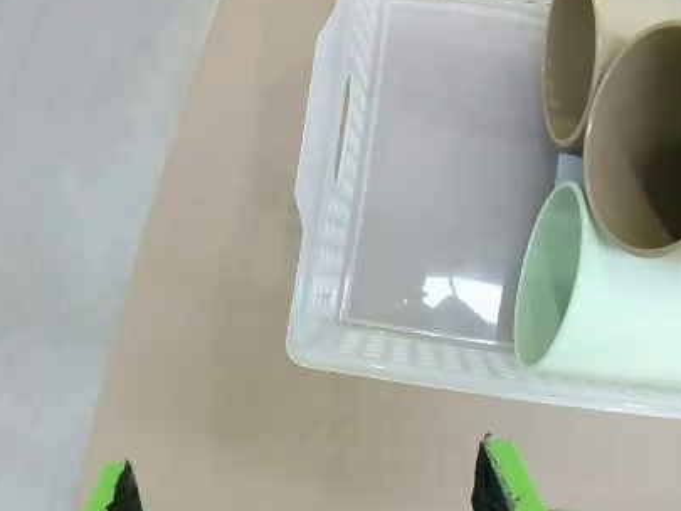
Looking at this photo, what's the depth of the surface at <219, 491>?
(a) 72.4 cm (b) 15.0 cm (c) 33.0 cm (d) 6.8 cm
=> (c)
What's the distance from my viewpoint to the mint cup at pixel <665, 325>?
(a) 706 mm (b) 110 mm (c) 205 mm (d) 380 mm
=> (c)
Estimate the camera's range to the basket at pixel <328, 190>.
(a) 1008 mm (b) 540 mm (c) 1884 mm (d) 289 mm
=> (d)
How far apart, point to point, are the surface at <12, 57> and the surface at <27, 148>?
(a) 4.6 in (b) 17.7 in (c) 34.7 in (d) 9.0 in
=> (d)
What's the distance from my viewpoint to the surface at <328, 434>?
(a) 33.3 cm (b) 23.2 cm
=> (a)
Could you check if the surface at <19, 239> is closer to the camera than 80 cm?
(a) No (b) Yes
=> (a)
